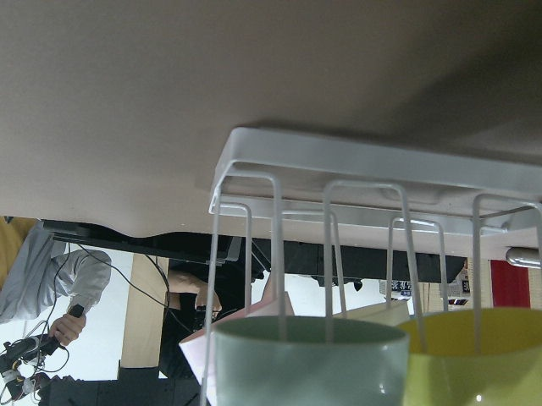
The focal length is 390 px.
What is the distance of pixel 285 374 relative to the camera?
0.404 feet

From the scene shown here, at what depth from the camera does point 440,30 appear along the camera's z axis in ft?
0.312

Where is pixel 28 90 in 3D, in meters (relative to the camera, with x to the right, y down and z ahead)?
(-0.085, -0.040, 0.137)

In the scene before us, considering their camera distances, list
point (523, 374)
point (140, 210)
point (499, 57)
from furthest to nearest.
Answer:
point (140, 210), point (523, 374), point (499, 57)

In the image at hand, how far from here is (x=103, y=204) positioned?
1.126 ft

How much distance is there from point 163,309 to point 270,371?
1.020m

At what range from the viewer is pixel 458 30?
95mm

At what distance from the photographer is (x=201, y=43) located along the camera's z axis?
0.105 m

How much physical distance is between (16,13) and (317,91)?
8.4 centimetres

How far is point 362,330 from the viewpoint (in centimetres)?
17.6

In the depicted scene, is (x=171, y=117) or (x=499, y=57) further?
(x=171, y=117)

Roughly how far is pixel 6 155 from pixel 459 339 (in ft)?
0.847

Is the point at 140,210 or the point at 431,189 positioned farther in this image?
the point at 140,210

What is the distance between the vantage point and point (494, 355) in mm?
140

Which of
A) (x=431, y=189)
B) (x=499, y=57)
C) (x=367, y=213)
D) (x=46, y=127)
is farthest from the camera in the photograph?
(x=367, y=213)

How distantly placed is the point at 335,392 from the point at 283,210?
17.1 cm

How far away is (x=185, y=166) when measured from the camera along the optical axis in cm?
21.8

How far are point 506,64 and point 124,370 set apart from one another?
110.9cm

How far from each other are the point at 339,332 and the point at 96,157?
153 mm

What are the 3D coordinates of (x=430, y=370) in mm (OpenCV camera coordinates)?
(60, 63, 149)

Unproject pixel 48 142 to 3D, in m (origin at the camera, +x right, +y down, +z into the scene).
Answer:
(-0.108, -0.031, 0.191)

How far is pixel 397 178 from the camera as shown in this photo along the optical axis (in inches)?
6.62
